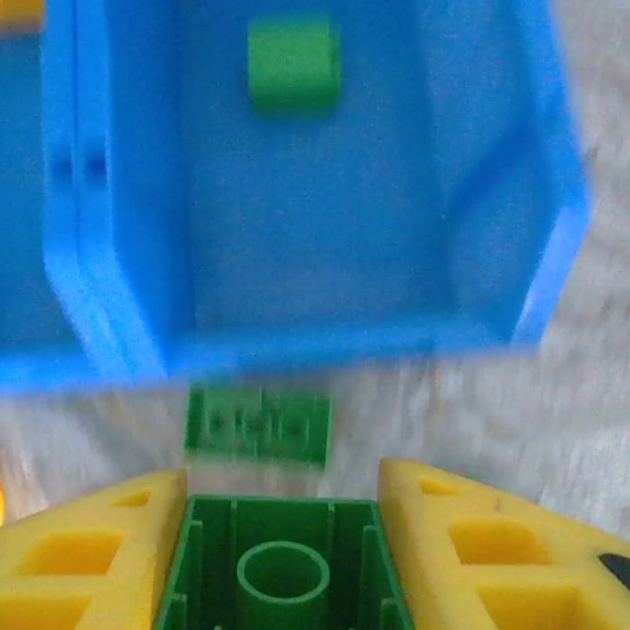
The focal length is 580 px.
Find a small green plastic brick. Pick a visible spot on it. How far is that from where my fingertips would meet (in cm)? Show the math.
Where the fingertips would meet: at (282, 495), depth ≈ 9.3 cm
Small green plastic brick: at (295, 64), depth ≈ 26.6 cm
Ahead = object depth − fingertip depth = 26.6 − 9.3 = 17.3 cm
Right of the fingertips ≈ 0.8 cm
Down from the fingertips ≈ -13.5 cm
Distance = √(ahead² + right² + down²) = √(17.3² + 0.8² + (-13.5)²) = 22.0 cm
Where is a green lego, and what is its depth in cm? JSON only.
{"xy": [262, 563], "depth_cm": 8.1}
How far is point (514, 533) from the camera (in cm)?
6.9
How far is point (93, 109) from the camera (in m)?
0.18
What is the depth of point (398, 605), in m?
0.07
